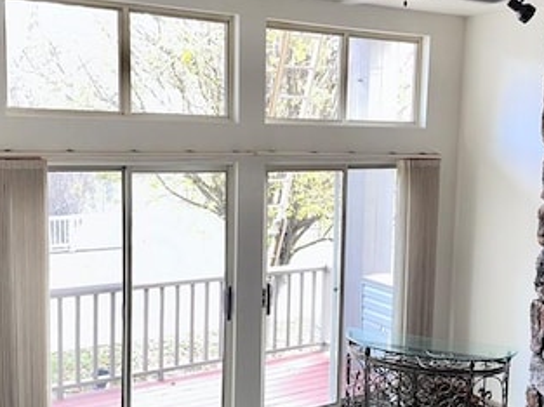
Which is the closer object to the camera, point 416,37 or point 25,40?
point 25,40

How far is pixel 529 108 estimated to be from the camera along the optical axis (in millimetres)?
5240

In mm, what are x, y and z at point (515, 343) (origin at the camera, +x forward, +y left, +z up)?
(5472, -1844, -1060)

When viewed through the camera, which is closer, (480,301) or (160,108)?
(160,108)

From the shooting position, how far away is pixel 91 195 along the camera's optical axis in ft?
15.5

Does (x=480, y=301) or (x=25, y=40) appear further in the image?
(x=480, y=301)

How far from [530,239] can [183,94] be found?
105 inches

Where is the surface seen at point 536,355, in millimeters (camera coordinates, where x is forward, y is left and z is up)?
(4786, -1755, -1011)

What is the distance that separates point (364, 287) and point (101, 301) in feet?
6.93

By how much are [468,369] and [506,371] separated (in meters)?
0.29

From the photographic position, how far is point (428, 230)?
5.73 m

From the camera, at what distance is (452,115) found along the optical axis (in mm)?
5884

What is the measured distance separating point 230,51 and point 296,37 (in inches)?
22.1

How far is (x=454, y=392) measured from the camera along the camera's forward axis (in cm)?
499

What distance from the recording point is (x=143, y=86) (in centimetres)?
482

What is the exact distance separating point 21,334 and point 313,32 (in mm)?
2830

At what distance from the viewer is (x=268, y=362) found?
19.7ft

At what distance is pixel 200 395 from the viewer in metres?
5.42

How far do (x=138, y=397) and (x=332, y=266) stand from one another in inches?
68.0

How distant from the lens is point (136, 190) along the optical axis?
487 cm

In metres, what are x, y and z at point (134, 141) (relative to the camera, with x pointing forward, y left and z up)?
(4.72, 0.85, 0.39)
